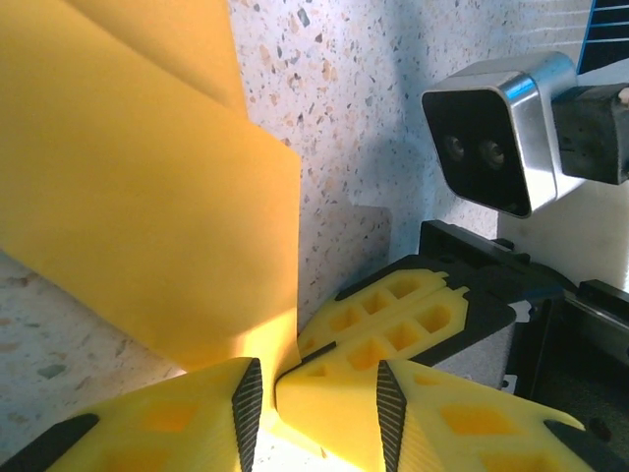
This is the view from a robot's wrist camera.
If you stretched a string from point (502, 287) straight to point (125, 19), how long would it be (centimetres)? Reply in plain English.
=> Point (502, 287) and point (125, 19) are 11.5 centimetres apart.
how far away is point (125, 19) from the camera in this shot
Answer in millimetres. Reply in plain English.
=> Relative to the camera, point (125, 19) sits at a depth of 67 millimetres.
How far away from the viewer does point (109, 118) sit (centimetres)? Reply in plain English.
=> The distance between the lens and point (109, 118) is 6.8 centimetres.
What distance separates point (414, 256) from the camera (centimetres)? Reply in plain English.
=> The depth of point (414, 256) is 14.8 centimetres.
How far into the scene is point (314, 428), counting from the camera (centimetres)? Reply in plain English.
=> The camera is separated from point (314, 428) by 11.4 centimetres.
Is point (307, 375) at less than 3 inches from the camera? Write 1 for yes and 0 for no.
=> 0
